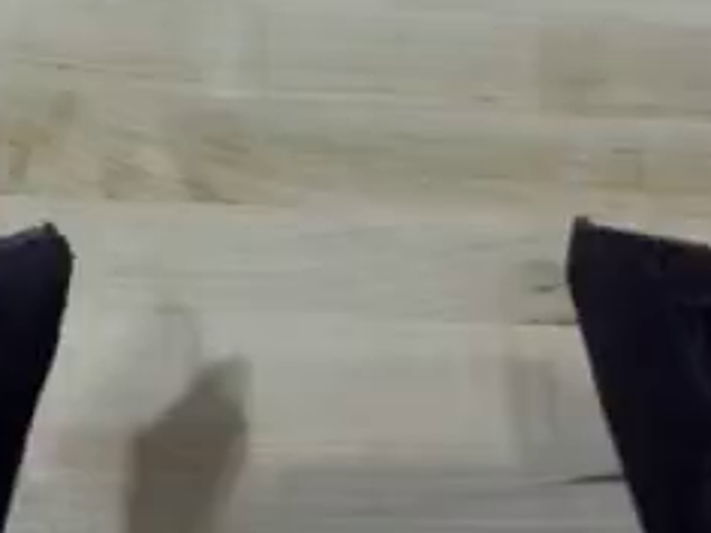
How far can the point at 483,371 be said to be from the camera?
437 millimetres

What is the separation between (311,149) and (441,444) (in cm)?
12.8

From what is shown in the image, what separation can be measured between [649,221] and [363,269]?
122 millimetres

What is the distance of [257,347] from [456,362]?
0.255 feet

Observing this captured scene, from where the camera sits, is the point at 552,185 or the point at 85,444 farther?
the point at 552,185

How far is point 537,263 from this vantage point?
451mm

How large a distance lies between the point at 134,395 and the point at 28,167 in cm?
10.1

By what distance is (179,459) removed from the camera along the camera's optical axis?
413 millimetres

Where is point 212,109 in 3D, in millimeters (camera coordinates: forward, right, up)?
(449, -59, 65)

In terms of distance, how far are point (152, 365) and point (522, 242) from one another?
156 millimetres

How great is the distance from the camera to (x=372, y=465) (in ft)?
1.385

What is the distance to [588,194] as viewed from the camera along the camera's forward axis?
46.1 cm

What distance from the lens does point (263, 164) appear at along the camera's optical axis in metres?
0.445

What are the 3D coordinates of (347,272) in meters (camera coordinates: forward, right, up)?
(0.439, -0.003, -0.002)

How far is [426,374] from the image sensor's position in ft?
1.421

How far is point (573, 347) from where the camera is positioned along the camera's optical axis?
0.444 m

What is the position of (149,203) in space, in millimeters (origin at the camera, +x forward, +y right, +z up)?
(435, -82, 25)

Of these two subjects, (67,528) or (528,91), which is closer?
(67,528)

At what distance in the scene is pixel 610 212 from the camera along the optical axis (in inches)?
18.12

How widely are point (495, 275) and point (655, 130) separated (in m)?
0.098
